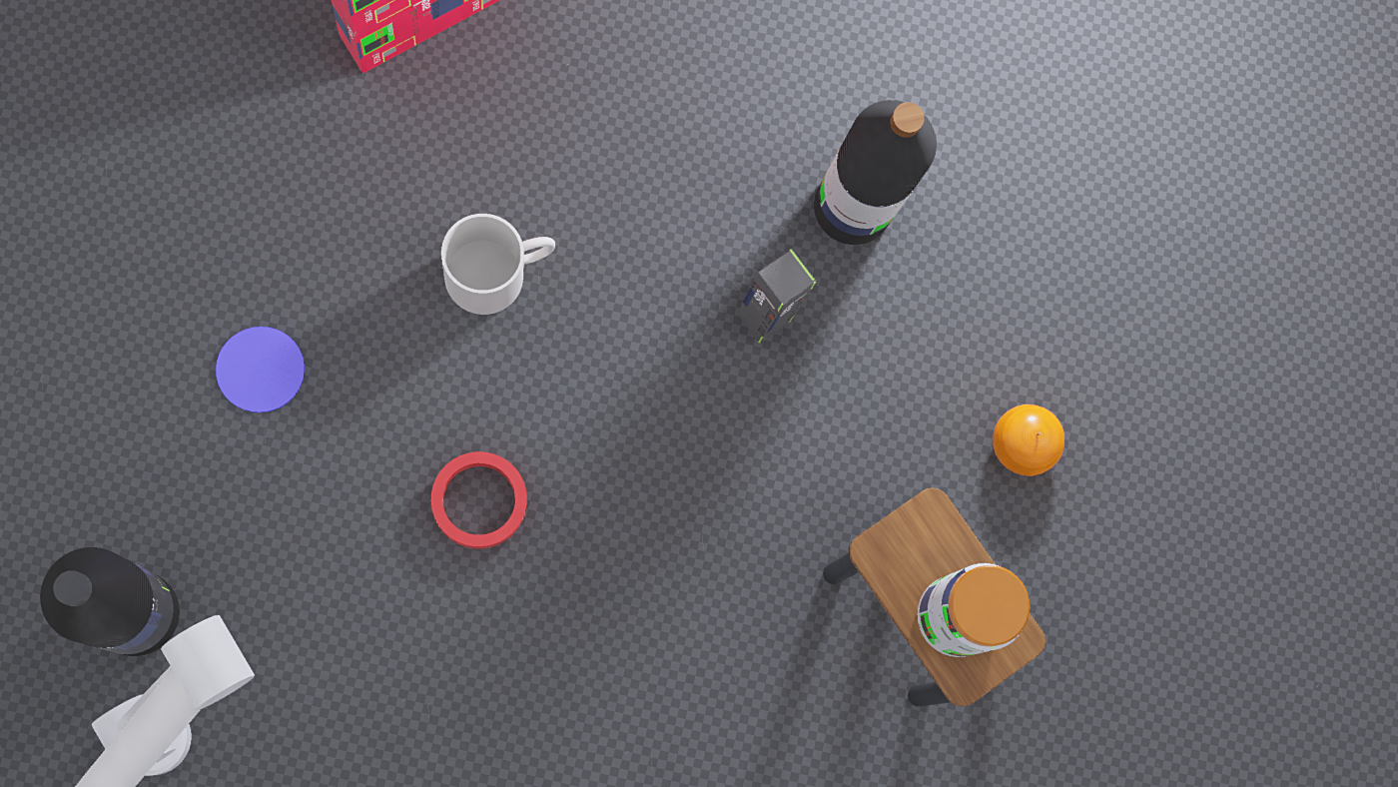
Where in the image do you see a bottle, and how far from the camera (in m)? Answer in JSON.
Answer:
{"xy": [875, 171], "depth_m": 1.944}

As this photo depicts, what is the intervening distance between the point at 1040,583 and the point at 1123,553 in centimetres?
10.0

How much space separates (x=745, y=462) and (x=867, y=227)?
0.284m

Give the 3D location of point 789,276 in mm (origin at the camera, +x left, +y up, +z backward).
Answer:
(-90, 117, -1973)

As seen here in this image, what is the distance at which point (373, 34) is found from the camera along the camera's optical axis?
2.076 m

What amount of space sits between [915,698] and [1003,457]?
27.3 cm

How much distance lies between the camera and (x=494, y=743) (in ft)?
6.714

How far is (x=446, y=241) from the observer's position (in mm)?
2039

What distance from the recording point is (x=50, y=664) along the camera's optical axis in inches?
79.47

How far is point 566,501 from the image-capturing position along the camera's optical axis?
209.9 centimetres

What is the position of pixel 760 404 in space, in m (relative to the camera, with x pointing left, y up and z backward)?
(-0.067, -0.012, -2.138)

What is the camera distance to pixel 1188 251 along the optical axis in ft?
7.274

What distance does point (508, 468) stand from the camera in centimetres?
207.6

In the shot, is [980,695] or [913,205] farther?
[913,205]

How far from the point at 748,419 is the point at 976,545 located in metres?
0.314

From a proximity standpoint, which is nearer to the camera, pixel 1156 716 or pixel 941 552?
pixel 941 552

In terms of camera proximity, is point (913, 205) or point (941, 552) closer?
point (941, 552)

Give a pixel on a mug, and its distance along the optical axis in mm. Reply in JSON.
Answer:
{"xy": [487, 262], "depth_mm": 2134}

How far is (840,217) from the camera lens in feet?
6.908
